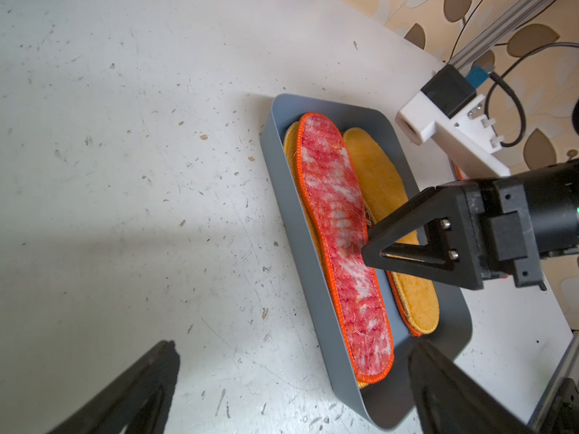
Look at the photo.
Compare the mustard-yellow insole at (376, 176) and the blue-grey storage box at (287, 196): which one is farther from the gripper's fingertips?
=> The mustard-yellow insole
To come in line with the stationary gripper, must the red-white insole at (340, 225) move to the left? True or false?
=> True
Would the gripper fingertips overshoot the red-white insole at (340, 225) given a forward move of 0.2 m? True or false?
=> True
